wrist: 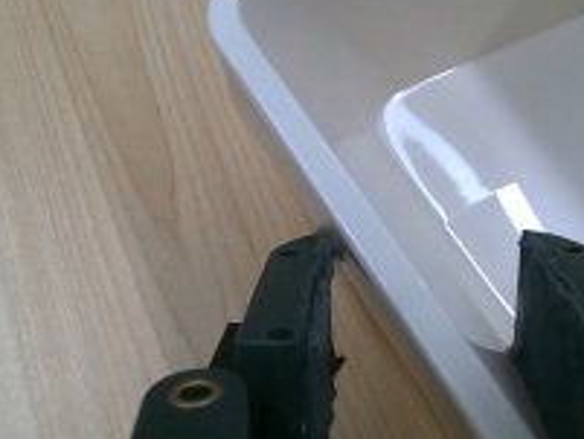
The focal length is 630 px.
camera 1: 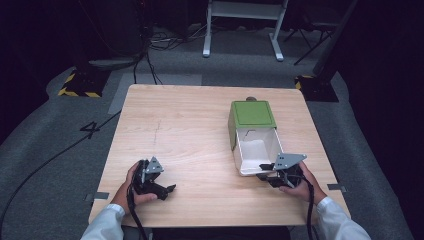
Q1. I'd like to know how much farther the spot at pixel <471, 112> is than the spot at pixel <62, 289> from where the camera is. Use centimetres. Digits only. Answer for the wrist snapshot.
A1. 2.5

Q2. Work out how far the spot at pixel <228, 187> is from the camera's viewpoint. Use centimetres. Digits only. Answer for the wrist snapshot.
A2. 16.5

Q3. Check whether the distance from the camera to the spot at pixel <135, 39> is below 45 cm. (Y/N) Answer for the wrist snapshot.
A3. Y

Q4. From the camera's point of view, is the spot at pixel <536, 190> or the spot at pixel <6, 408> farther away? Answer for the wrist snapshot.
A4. spot at pixel <536, 190>

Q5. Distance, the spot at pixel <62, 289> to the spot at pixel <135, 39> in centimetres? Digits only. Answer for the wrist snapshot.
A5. 7.9

